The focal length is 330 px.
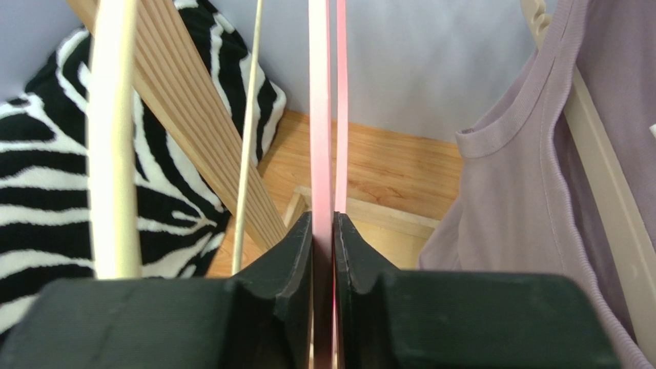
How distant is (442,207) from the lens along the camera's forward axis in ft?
1.85

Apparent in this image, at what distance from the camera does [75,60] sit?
44.1 centimetres

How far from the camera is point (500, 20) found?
1.339ft

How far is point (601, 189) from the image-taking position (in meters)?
0.17

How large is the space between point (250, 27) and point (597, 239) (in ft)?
1.81

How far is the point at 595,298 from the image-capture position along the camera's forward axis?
0.15 metres

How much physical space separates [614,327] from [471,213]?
0.21 meters

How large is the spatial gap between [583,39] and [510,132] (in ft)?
0.27

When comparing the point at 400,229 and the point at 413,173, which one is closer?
the point at 400,229

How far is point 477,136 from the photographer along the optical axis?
305 millimetres

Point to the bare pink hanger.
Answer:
(320, 93)

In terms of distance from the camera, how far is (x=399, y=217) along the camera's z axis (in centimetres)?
51.0

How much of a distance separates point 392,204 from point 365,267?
504mm

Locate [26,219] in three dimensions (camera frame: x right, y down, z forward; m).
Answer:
(-0.325, 0.040, 0.357)

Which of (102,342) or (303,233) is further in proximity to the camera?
(303,233)

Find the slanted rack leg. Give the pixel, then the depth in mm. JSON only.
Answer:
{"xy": [192, 116], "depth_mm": 228}

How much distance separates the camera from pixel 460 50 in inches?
18.17

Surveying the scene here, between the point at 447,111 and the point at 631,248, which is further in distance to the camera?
the point at 447,111

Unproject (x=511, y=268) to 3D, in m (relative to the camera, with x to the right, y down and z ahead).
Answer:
(0.144, 0.066, 0.252)
